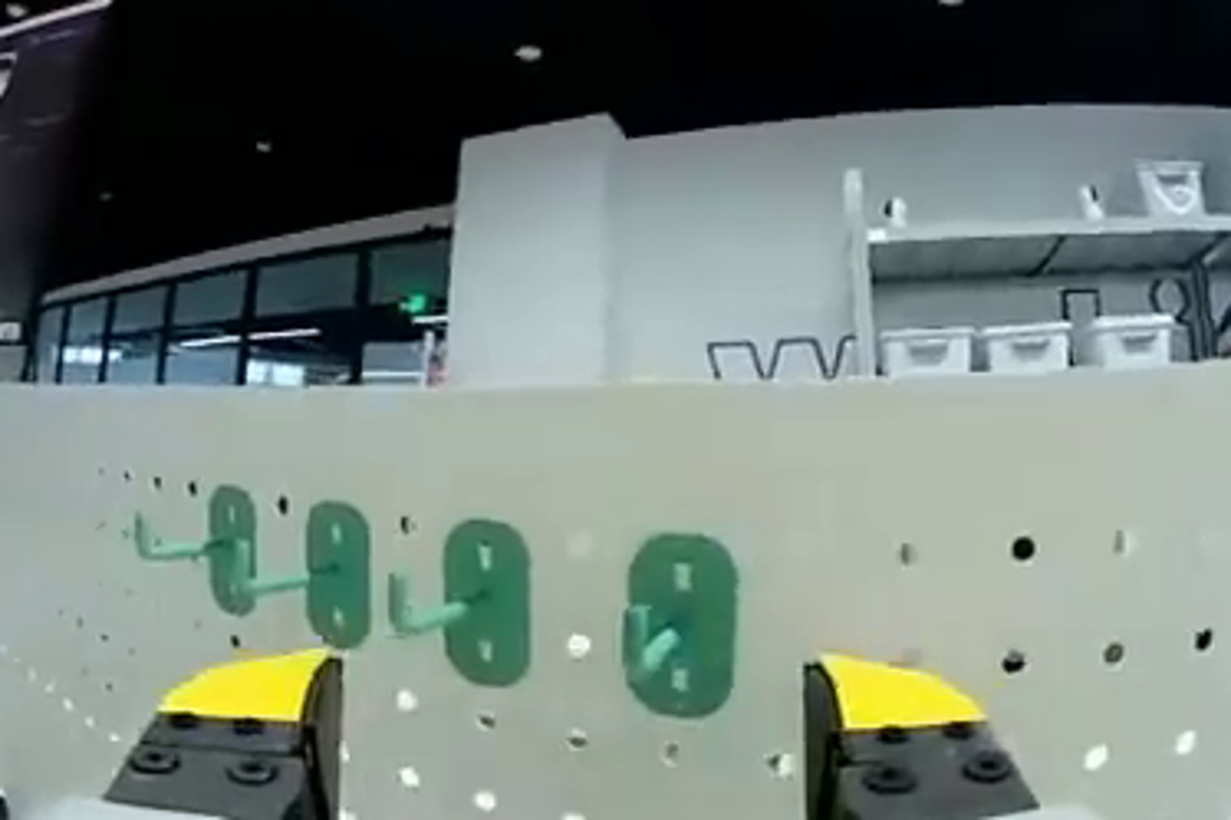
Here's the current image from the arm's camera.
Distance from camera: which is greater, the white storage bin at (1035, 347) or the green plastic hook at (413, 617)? the white storage bin
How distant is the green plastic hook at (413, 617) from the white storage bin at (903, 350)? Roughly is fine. about 197cm
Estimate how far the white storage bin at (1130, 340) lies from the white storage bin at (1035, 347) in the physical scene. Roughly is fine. about 34cm
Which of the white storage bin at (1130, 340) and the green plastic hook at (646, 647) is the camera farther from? the white storage bin
